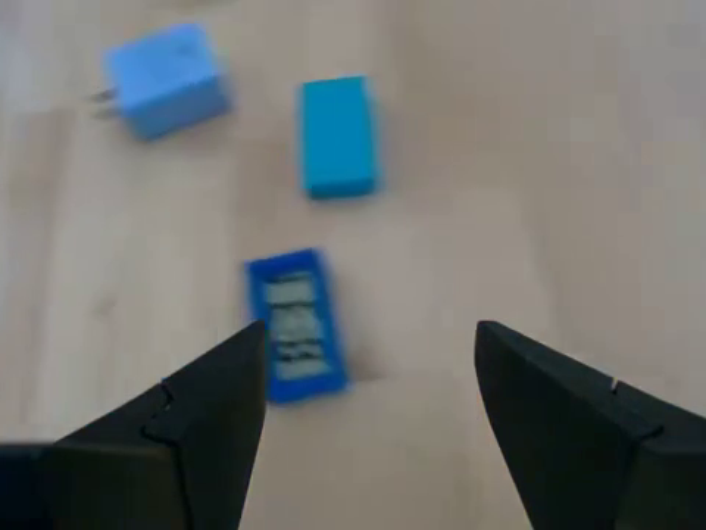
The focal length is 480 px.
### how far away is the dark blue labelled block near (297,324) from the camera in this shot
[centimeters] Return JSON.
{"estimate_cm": 20.2}

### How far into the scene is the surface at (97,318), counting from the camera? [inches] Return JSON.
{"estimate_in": 8.6}

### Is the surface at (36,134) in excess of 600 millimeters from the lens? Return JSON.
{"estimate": false}

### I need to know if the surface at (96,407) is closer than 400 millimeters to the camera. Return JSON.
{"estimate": true}

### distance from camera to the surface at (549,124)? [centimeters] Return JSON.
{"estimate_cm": 24.5}

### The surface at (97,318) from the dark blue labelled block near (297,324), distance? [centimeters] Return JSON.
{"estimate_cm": 9.8}

